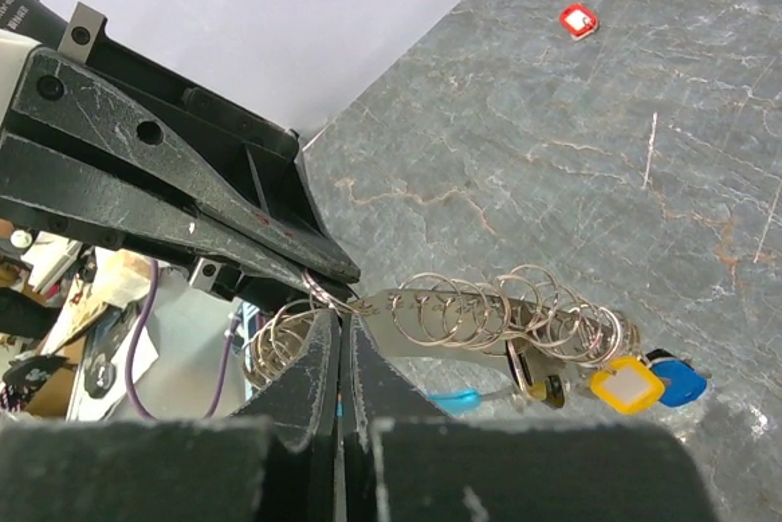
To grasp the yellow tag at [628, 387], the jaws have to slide right.
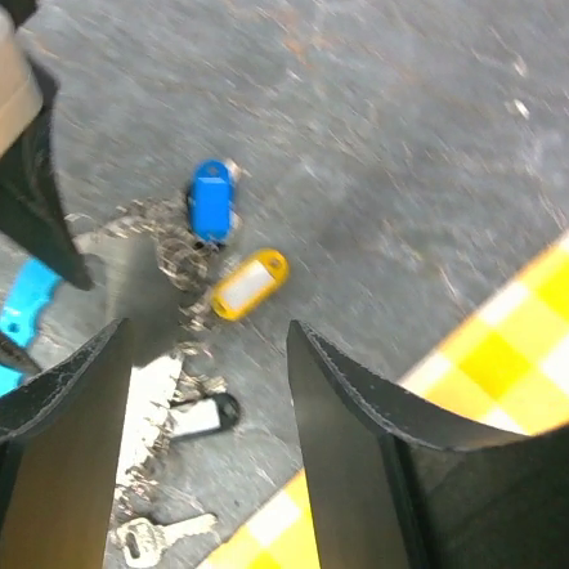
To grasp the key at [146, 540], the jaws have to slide left.
